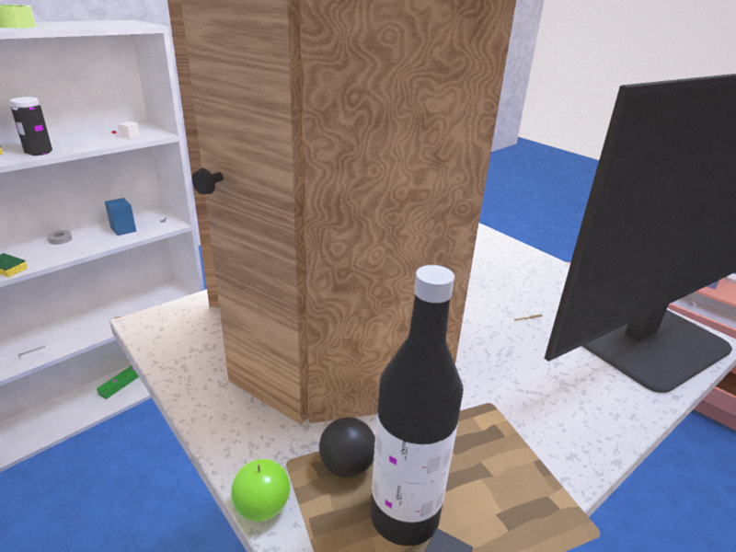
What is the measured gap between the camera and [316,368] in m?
0.620

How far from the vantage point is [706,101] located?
23.17 inches

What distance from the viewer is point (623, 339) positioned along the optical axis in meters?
0.837

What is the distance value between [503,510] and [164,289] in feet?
5.796

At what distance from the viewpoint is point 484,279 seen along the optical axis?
3.296 ft

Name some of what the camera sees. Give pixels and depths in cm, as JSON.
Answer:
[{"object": "bottle", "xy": [417, 419], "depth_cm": 43.6}, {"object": "ball", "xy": [347, 447], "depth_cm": 56.0}, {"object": "monitor", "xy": [655, 232], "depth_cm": 66.8}]

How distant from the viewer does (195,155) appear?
74.4 cm

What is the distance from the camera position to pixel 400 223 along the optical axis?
545mm

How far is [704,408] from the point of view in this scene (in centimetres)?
200.7

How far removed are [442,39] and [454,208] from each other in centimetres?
16.9

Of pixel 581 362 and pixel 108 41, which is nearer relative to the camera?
pixel 581 362

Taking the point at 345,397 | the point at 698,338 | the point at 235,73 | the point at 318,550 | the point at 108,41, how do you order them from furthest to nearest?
the point at 108,41 → the point at 698,338 → the point at 345,397 → the point at 318,550 → the point at 235,73

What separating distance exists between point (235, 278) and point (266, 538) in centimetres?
28.6

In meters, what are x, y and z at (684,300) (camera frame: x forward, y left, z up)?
(2.078, -1.284, -0.099)

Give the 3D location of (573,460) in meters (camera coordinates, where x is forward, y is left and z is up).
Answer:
(0.631, -0.253, -0.227)

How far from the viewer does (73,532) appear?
150.4cm

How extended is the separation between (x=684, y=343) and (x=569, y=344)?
11.47 inches

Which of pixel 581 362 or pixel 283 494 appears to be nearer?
pixel 283 494
